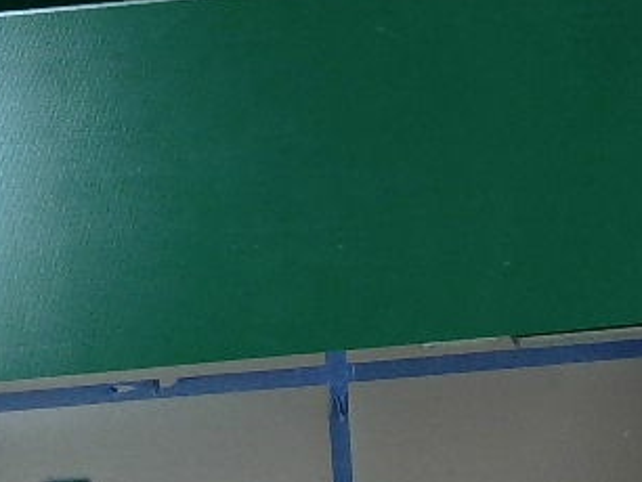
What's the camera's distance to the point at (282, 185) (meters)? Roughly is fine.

0.39 meters.

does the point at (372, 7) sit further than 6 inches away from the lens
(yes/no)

Yes.

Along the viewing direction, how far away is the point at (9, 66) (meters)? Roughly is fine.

0.37 meters.

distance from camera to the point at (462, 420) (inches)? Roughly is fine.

20 inches.

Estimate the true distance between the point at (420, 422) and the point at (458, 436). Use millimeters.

21 millimeters.

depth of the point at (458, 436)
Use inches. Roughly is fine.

20 inches.

